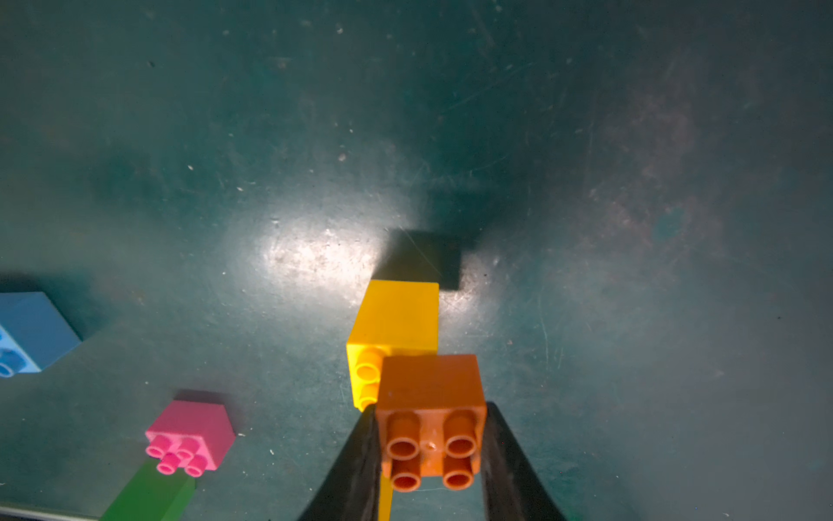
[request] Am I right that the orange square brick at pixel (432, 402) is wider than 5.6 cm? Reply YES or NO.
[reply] NO.
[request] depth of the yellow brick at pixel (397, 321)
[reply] 11.0 cm.
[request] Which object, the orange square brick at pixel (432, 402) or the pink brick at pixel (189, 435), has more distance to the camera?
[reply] The pink brick.
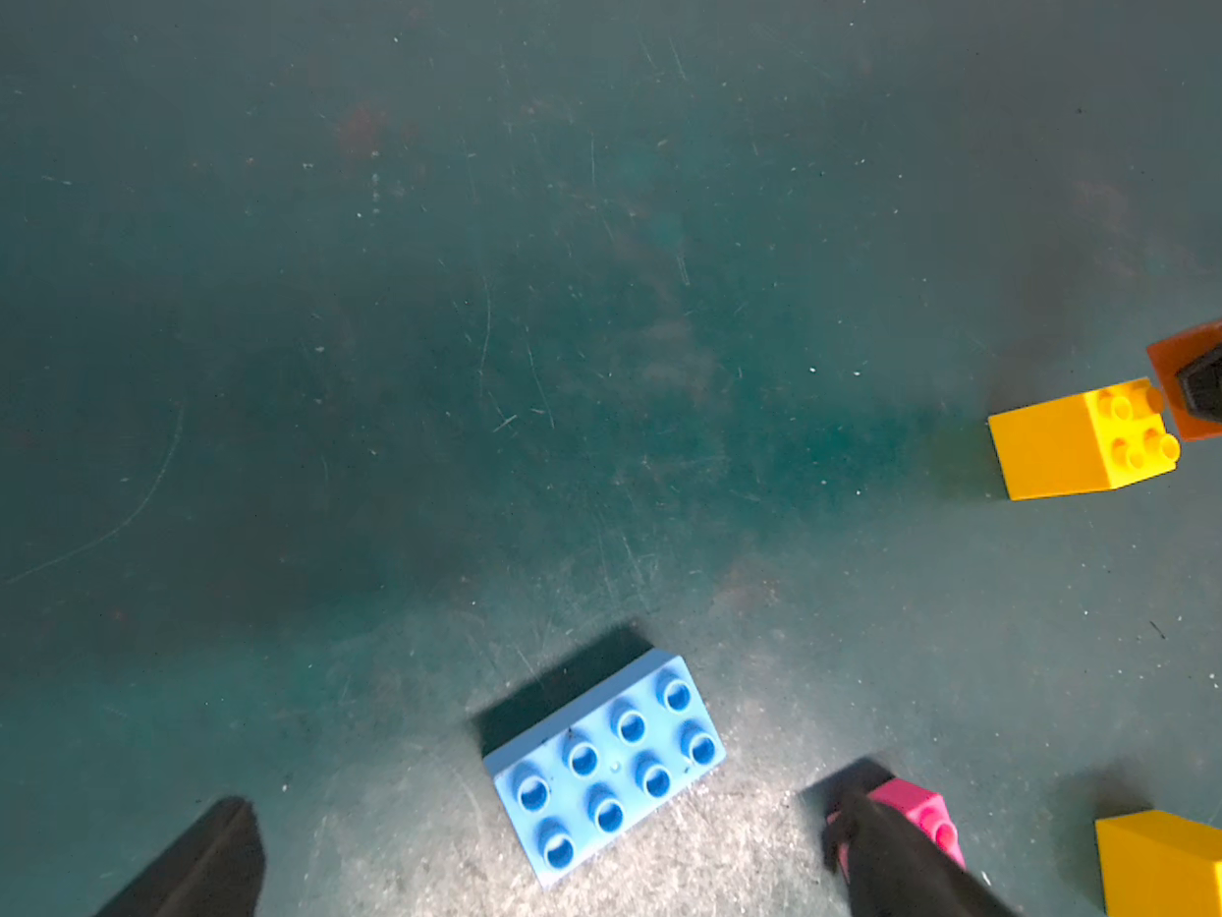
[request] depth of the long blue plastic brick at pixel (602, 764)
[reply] 17.9 cm.
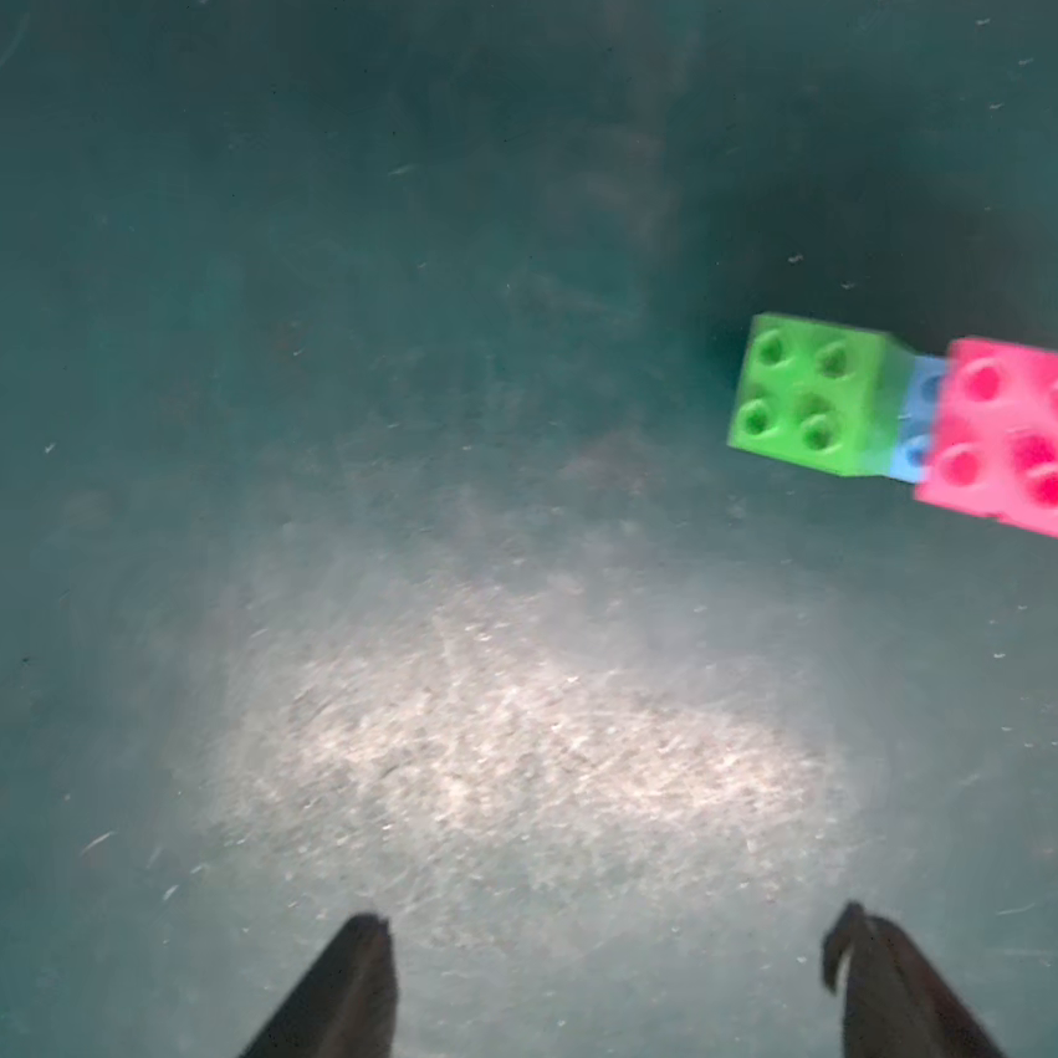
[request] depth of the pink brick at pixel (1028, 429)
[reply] 17.1 cm.
